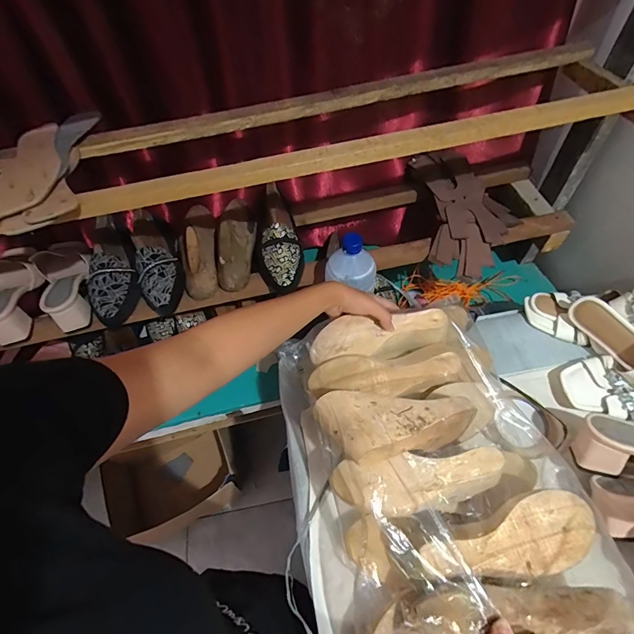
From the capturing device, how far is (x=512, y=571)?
38.3cm

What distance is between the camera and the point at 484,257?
713 mm

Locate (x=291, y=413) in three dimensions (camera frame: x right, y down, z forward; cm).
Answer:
(-4.1, 15.4, 60.0)

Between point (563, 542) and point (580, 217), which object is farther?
point (580, 217)

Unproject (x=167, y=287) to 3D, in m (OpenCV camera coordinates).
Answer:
(-0.253, -0.050, 0.632)

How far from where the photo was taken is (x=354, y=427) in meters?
0.429

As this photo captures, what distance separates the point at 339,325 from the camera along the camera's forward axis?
56.1 centimetres

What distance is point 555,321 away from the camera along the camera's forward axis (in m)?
0.659

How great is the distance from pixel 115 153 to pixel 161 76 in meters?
0.364

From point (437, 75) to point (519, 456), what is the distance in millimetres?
613

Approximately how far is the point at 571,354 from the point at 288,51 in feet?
2.482

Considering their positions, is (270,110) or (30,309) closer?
(270,110)

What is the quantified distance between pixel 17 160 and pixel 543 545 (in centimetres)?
82.8

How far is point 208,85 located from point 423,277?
27.21 inches

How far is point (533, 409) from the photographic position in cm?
58.4

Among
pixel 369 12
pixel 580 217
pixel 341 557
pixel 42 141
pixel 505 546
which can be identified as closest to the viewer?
pixel 505 546

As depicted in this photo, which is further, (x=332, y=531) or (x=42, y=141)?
(x=42, y=141)

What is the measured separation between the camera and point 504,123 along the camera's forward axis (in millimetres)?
524

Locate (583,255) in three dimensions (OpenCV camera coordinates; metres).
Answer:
(0.598, -0.138, 0.839)

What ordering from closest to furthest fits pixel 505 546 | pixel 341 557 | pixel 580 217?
pixel 505 546, pixel 341 557, pixel 580 217

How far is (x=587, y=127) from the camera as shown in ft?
2.261

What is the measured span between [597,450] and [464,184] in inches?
20.43

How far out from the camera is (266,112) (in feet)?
1.966
